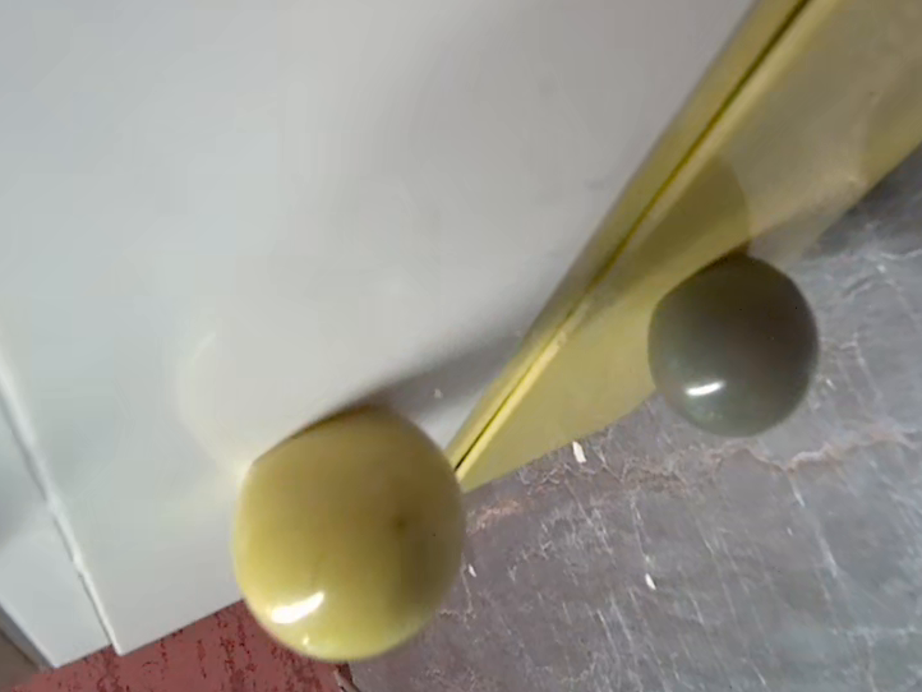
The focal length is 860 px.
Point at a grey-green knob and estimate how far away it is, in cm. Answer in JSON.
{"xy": [732, 342], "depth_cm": 13.6}
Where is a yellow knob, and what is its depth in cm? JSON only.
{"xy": [344, 536], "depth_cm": 10.0}
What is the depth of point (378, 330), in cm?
9.5
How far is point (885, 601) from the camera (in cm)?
18.7
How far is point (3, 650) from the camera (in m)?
0.135
